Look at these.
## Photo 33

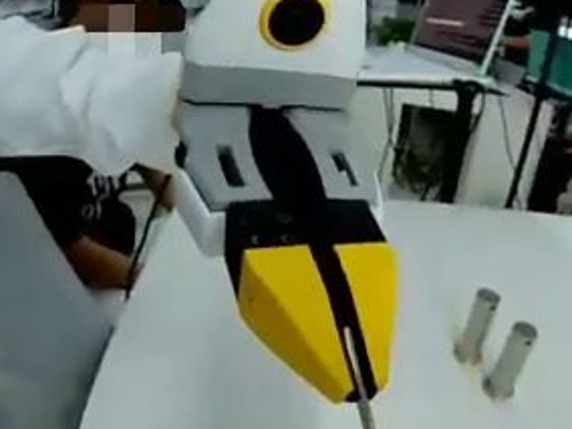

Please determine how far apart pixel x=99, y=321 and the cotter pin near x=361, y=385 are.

30.3 centimetres

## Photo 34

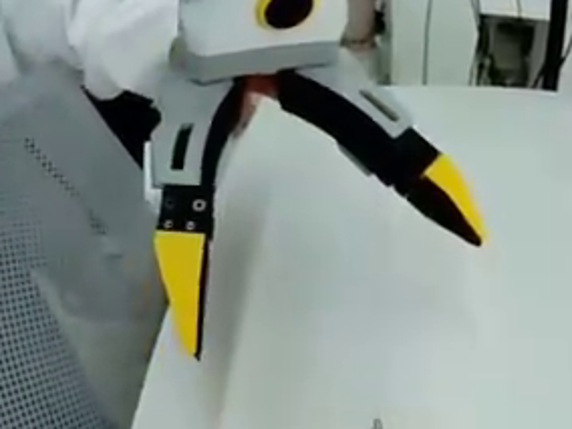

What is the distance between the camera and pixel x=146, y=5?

24.3 centimetres

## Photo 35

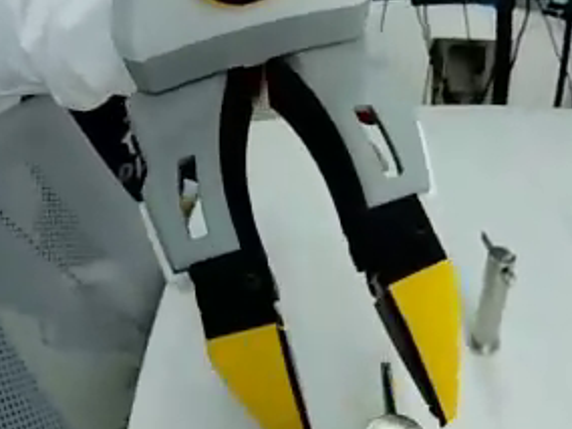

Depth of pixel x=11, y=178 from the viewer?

23.3 centimetres

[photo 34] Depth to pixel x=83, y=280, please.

22.9 centimetres

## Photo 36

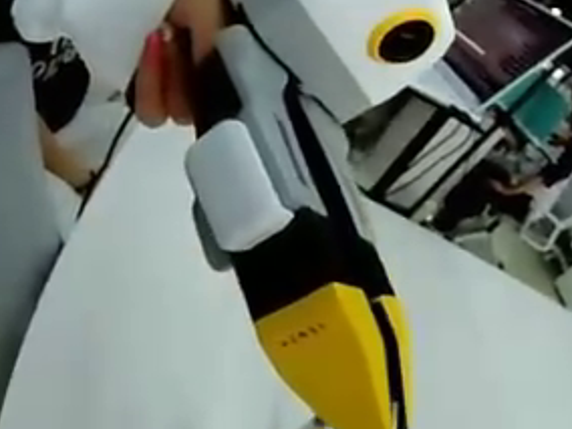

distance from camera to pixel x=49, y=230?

30.4 centimetres

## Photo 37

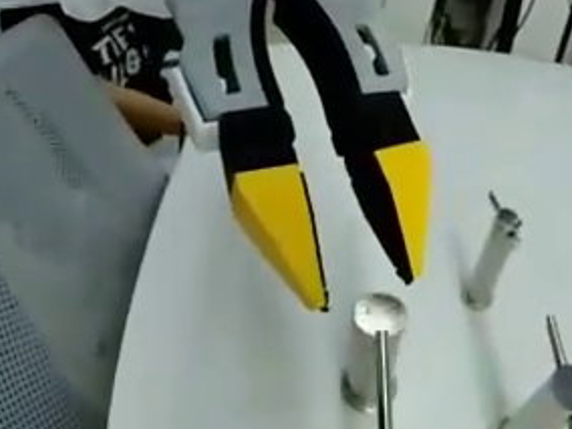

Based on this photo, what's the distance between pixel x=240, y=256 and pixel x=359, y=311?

12.4 centimetres

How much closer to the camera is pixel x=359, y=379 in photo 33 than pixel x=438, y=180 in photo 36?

182.9 centimetres

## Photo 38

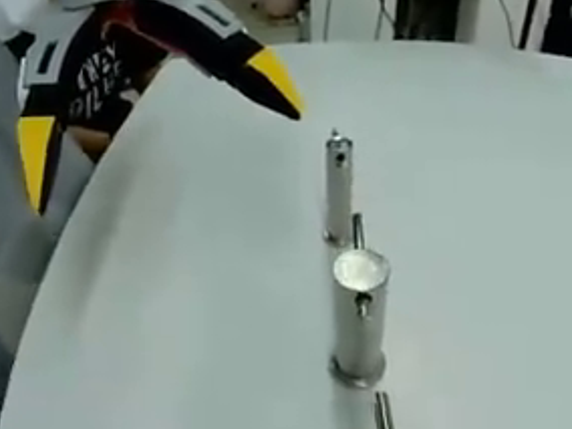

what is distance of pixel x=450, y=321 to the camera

19.6 centimetres

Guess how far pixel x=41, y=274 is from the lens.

27.8 centimetres

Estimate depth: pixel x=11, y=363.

22.7 centimetres

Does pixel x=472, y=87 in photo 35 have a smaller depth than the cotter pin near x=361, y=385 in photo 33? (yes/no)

no

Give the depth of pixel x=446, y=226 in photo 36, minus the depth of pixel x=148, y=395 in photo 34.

212.0 centimetres

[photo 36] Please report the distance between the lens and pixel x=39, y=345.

24.9 centimetres

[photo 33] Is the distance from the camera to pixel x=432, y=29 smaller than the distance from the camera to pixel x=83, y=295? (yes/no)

no

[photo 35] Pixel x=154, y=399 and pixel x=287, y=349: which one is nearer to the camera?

pixel x=287, y=349

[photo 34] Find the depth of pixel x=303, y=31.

18.5 centimetres

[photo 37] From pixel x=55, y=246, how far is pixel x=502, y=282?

26.4 centimetres

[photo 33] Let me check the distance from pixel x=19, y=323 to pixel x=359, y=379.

27.2 centimetres

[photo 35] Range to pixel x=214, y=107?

13.0 centimetres

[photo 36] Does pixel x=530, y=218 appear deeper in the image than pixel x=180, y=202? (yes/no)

yes

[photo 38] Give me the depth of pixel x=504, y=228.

24.4 centimetres

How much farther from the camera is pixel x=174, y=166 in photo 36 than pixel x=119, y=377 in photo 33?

16.5 centimetres

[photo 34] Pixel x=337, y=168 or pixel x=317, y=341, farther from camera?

pixel x=337, y=168

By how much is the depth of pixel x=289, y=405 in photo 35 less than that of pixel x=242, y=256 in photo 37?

15.0 centimetres

